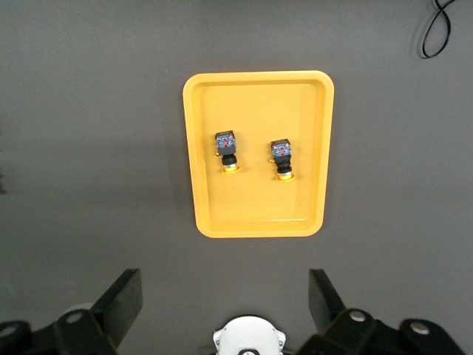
width of the yellow tray at (259, 206) in cm?
=> 26.7 cm
For this image, determine the depth of the yellow tray at (259, 206). Use cm.
=> 61.8 cm
